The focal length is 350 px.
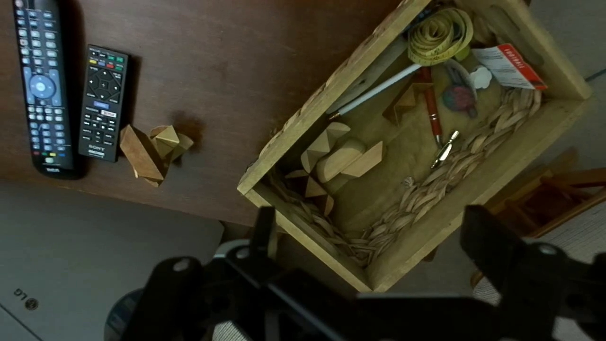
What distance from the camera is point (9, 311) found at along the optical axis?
0.42 m

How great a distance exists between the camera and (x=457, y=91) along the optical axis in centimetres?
40.8

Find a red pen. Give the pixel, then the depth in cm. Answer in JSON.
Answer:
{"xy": [432, 106], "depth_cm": 42.3}

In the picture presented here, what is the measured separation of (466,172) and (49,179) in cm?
51.6

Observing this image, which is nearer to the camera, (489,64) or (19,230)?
(489,64)

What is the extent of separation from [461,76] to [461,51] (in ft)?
0.10

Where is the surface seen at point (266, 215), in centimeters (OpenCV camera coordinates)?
(-1.6, 1.8, 14.5)

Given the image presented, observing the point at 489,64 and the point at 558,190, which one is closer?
the point at 489,64

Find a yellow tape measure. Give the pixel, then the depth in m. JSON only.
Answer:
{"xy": [440, 38], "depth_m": 0.365}

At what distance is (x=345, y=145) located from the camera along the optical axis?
0.43 m

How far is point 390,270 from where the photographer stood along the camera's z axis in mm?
382

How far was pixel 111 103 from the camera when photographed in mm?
401

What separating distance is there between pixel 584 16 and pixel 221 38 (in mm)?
1014

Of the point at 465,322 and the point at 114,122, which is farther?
the point at 114,122

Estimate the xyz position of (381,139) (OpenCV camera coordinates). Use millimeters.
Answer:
(98, -43, 441)

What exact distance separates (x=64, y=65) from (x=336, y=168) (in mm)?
332

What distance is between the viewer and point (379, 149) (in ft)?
1.40

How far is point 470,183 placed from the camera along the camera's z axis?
383 mm

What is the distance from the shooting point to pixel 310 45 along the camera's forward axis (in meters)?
0.41

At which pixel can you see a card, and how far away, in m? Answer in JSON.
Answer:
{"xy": [509, 67], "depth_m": 0.364}
